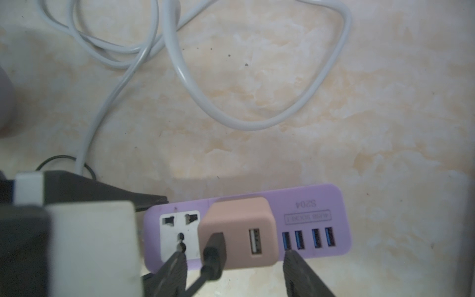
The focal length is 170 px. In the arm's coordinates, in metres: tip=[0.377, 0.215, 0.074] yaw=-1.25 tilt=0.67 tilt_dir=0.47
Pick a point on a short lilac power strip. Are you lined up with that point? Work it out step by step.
Short lilac power strip: at (309, 211)
Where the gripper would land if it went straight down: (236, 250)
Offset right in the image ≈ 0.048 m
Offset up in the image ≈ 0.018 m
Image right, in the arm's axes = (cos(yaw), sin(yaw)) = (cos(-1.25), sin(-1.25)) = (0.315, -0.949)
Image up, in the arm's axes = (-sin(yaw), cos(yaw)) = (0.949, 0.315)
Move = offset right × image right + offset up × image up = 0.048 × (0.315, -0.949) + 0.018 × (0.949, 0.315) = (0.032, -0.040) m
New position = tip + move = (0.377, 0.215) + (0.032, -0.040) = (0.409, 0.175) m
Distance to move = √(0.032² + (-0.040)²) = 0.051 m
Lined up (within 0.02 m)? 0.051 ≥ 0.02, so no
